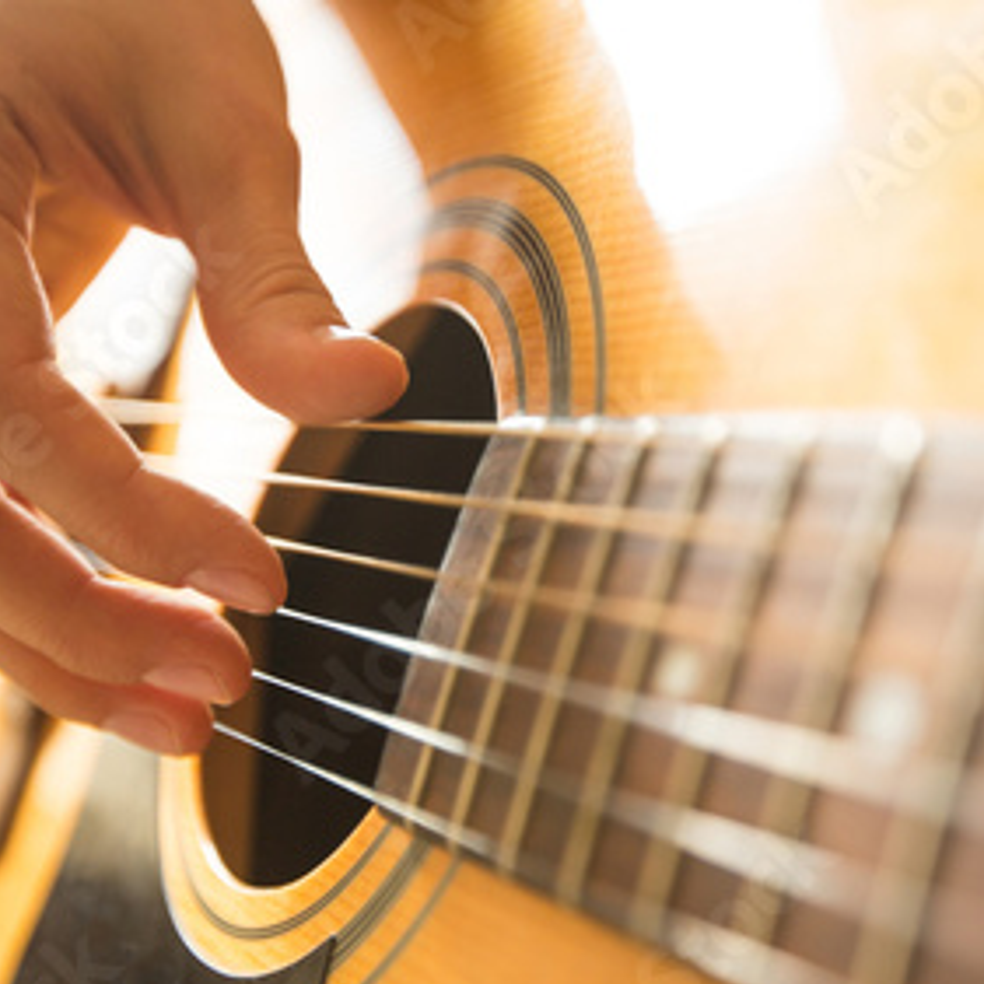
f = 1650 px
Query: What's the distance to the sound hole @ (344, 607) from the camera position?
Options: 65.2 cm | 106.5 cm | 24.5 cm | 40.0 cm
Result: 24.5 cm
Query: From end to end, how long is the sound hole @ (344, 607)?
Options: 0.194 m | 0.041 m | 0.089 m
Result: 0.089 m
